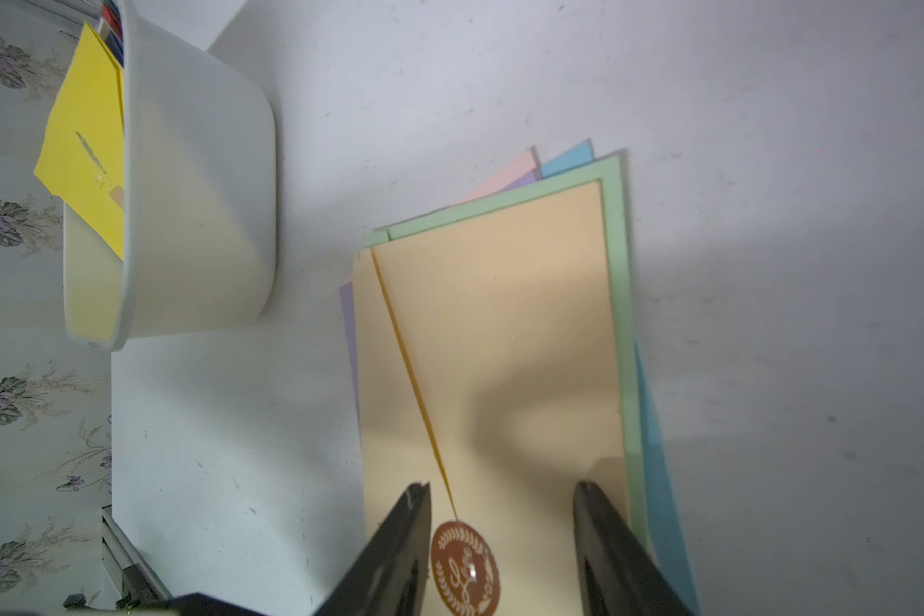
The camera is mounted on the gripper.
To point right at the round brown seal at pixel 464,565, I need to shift 1 centimeter left and 4 centimeters down.
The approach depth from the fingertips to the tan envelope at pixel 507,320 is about 4 centimeters.
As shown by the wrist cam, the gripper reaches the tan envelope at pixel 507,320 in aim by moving up.
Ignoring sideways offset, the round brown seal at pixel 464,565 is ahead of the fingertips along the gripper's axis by 1 centimeter.
